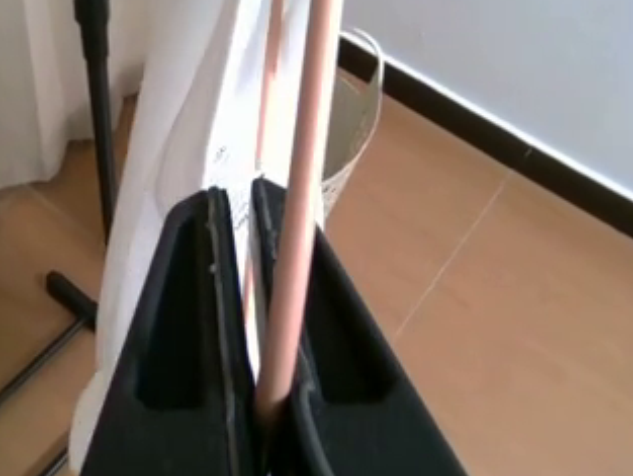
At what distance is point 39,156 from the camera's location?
1281mm

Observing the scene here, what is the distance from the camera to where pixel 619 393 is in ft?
4.68

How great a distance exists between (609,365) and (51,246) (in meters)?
1.17

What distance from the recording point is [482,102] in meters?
1.71

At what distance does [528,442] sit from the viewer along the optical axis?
133.0 cm

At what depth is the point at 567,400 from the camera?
55.02 inches

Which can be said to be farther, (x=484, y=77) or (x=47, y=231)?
(x=484, y=77)

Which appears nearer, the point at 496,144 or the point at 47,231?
the point at 47,231

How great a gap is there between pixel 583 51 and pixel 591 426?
75.1 centimetres

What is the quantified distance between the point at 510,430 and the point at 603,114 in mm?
700

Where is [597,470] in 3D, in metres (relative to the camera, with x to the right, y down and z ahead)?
(0.501, 0.426, 1.324)

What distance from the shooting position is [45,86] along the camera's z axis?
1162mm

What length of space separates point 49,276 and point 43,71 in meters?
0.41

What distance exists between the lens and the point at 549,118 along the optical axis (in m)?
1.62

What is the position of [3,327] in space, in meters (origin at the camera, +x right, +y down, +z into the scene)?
(-0.612, 0.175, 1.201)

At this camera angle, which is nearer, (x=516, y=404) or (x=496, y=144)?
(x=516, y=404)

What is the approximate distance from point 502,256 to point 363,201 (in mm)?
329

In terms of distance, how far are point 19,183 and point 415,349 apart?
0.91 meters

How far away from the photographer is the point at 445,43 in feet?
5.50

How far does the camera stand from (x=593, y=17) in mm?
1427

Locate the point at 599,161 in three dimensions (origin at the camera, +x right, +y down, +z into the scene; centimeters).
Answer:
(61.2, -17.2, 160.8)
